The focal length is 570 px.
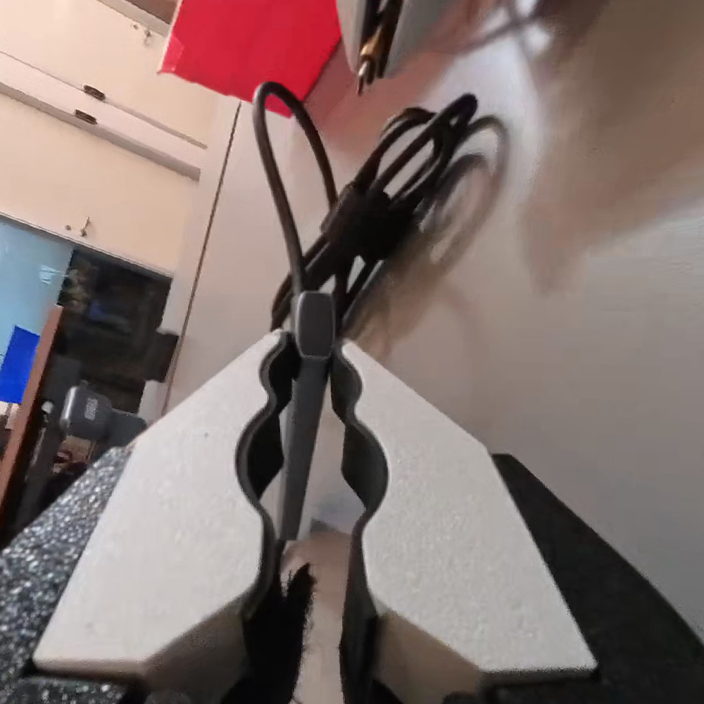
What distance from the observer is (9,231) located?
12.586ft

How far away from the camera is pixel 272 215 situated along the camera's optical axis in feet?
1.419

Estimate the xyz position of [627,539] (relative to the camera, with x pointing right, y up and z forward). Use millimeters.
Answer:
(55, -39, 116)

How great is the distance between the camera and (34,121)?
13.559 feet

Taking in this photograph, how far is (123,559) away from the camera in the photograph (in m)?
0.072

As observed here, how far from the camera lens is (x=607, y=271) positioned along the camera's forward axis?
0.145 metres

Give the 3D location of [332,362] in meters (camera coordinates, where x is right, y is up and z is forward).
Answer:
(-0.005, -0.003, 0.132)

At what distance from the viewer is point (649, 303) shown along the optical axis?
5.19 inches

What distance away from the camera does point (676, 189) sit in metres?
0.137

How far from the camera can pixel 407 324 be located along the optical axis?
21.6 centimetres

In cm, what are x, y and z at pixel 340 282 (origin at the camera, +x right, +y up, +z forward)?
(-0.6, 2.8, 24.4)

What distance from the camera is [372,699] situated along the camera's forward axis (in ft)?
0.510
